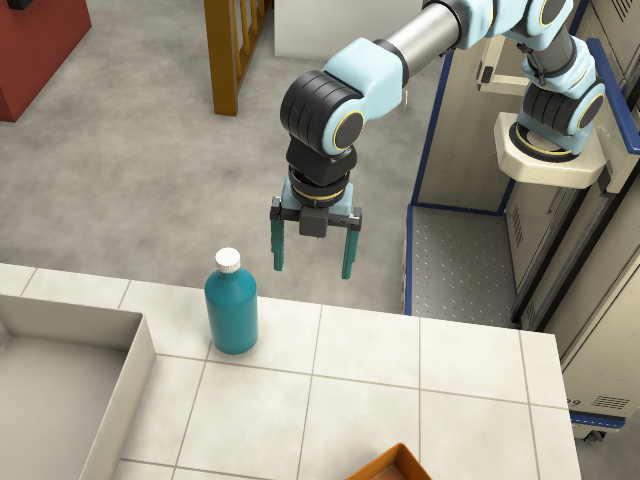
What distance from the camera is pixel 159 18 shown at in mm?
3192

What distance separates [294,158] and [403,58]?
0.512ft

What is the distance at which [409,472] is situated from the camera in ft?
3.37

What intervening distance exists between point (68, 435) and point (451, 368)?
75.8cm

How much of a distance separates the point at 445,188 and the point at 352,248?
132.5cm

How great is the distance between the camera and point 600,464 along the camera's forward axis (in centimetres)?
162.5

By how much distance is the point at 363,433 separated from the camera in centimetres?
110.5

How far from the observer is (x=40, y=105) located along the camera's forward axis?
102.42 inches

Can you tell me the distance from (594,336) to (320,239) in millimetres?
1079

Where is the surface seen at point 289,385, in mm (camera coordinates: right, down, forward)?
(-61, 292, 1165)

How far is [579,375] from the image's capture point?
1.39 metres

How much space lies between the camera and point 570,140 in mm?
1124

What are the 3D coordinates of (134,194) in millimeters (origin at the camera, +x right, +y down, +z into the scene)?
(-720, -177, 2251)

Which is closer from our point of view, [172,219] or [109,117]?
[172,219]

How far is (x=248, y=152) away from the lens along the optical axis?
245.9cm

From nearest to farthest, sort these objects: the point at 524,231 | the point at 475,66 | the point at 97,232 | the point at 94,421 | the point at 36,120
the point at 94,421, the point at 475,66, the point at 524,231, the point at 97,232, the point at 36,120

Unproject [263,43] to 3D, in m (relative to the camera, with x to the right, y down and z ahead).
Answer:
(-0.300, -1.042, 3.072)

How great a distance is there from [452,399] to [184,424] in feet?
1.73

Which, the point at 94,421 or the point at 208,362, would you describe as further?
the point at 208,362

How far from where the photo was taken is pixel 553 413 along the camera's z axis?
1155mm

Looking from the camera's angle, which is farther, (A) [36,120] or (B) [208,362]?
(A) [36,120]

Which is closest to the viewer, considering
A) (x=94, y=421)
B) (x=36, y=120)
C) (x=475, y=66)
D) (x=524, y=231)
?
(x=94, y=421)

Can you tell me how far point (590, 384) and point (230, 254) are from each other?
96.0 cm
